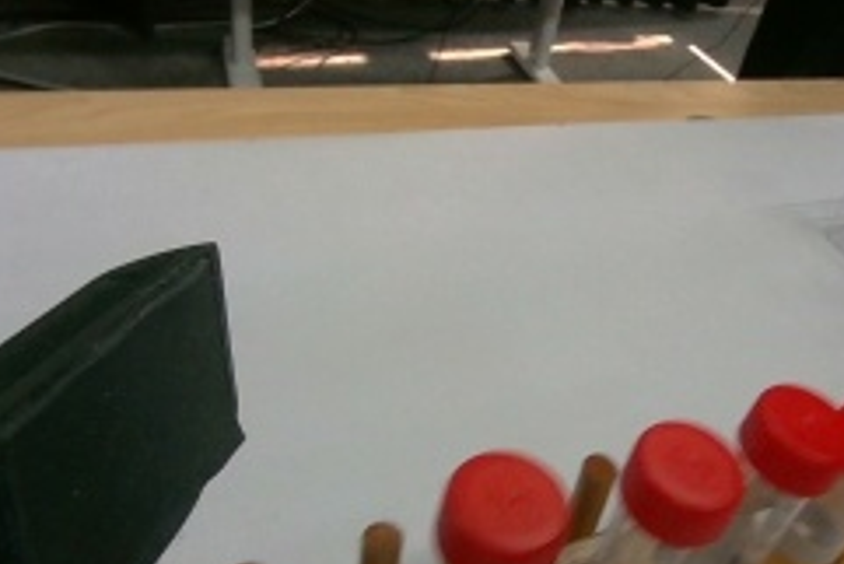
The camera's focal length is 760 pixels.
What gripper opening do I need for the red cap located at (677, 481)?
Answer: That'd be about 19 mm.
please estimate depth for the red cap located at (677, 481)
Answer: Depth: 131 mm.
